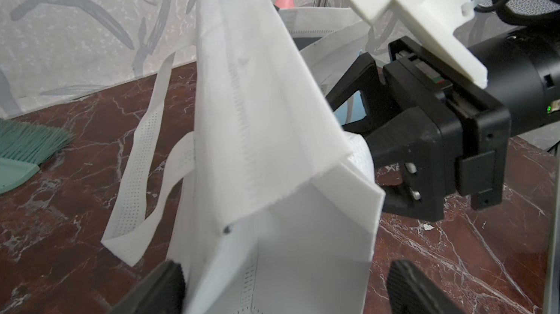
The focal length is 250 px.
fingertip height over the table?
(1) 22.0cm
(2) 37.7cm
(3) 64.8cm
1

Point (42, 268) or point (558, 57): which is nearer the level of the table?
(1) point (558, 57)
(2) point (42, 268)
2

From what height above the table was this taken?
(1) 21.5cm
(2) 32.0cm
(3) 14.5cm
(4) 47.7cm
2

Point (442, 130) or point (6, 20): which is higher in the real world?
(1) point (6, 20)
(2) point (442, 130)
2

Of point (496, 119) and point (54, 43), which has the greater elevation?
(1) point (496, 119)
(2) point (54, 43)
1

